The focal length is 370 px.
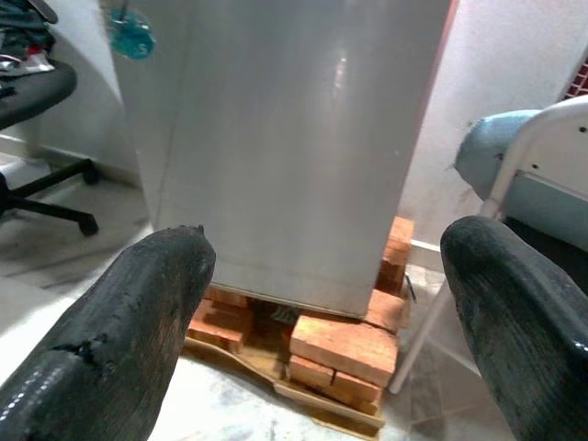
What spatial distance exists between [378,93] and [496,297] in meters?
0.443

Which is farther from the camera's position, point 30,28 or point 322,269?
point 30,28

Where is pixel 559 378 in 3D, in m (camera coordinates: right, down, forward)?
(0.043, 0.026, 0.058)

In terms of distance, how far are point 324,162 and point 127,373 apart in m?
0.508

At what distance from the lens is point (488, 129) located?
572 mm

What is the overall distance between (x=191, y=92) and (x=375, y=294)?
0.587 metres

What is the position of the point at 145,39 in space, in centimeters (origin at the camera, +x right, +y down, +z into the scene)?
(-19.6, -23.6, 49.2)

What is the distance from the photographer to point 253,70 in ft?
1.591

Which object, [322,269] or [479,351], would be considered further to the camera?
[322,269]

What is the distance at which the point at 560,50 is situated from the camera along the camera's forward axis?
756 millimetres

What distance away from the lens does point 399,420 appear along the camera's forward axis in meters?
0.830

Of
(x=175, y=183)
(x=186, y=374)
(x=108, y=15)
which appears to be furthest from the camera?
(x=186, y=374)

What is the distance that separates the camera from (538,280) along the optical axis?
0.217 ft

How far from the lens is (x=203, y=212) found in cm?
66.9

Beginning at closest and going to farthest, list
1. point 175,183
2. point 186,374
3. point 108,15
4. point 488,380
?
point 488,380
point 108,15
point 175,183
point 186,374

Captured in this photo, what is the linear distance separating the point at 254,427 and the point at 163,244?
2.783ft

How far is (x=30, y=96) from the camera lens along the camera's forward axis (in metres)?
0.930

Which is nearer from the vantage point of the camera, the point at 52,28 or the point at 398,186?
the point at 398,186

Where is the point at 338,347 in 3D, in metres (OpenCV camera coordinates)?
(0.094, 0.268, 0.751)

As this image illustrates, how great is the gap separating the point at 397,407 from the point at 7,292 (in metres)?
1.071

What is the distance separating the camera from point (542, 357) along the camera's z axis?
6.2 cm

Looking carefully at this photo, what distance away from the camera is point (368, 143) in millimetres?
521
